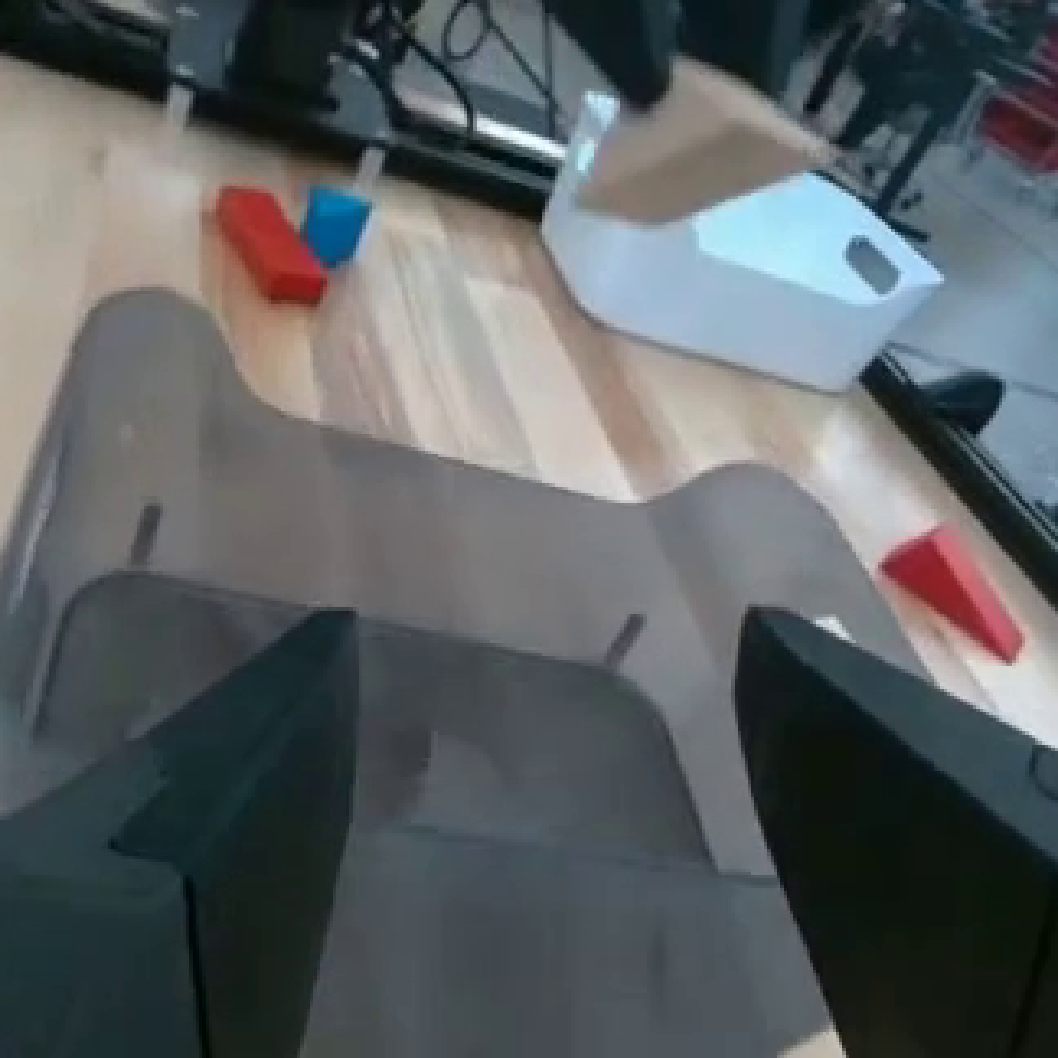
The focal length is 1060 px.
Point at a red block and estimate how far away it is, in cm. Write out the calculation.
Pixel: (935, 569)
Opposite edges: (905, 543), (1017, 627)
Span in the image = √((1017 - 905)² + (627 - 543)²) = 140 px
Actual span ≈ 6.1 cm
Distance = focal length × actual span / span in the image = 1060 × 6.1 / 140 = 46.2 cm
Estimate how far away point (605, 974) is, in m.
0.185
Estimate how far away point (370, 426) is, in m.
0.392
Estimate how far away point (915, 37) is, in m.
4.560
